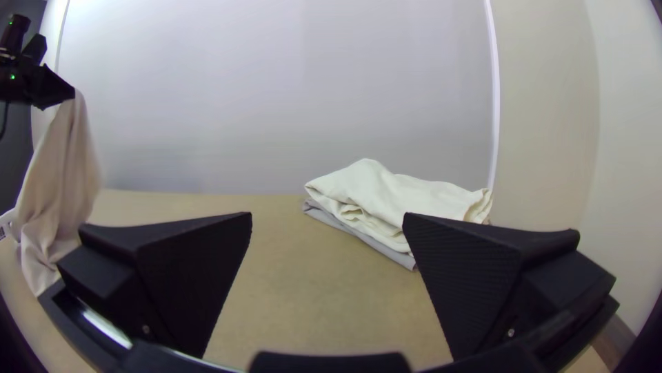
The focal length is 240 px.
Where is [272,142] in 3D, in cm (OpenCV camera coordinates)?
(-16.3, -4.4, 63.7)

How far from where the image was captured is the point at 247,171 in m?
0.65

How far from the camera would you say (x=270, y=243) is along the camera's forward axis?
0.35 metres

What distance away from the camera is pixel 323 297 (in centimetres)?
23.9

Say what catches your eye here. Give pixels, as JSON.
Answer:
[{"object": "t-shirt", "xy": [63, 173]}]

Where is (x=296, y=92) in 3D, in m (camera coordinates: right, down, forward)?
(-0.094, -0.174, 0.609)

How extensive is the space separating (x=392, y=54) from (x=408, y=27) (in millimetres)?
102

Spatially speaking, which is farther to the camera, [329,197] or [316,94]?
[316,94]

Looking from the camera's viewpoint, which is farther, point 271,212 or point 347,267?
point 271,212

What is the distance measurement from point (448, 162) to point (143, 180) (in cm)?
104.1

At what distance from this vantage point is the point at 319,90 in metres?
0.61

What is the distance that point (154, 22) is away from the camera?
52.9cm

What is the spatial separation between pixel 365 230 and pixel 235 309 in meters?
0.21

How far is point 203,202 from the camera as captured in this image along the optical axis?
51.2 centimetres

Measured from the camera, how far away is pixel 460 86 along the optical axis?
606 millimetres

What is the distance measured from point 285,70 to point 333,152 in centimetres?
25.7

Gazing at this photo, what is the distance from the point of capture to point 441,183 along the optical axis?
387mm

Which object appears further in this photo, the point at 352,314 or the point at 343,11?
the point at 343,11
